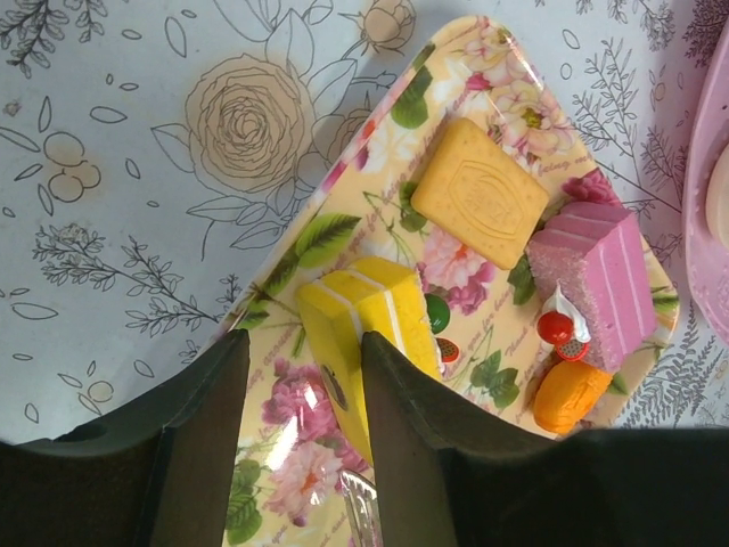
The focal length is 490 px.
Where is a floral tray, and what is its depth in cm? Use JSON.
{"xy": [469, 79], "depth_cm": 16.8}
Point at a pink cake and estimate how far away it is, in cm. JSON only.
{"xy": [583, 253], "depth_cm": 17.9}
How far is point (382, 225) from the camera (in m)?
0.17
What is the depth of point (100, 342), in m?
0.14
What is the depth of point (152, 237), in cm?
14.2
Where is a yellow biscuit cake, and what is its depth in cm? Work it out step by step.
Location: (480, 196)
Endpoints: (454, 236), (508, 157)
Size in pixels = sqrt((508 - 454)**2 + (236 - 157)**2) = 96 px
Actual size ~ 3.4 cm
Distance from the camera = focal length * actual size / size in pixels = 490 * 3.4 / 96 = 17.4 cm
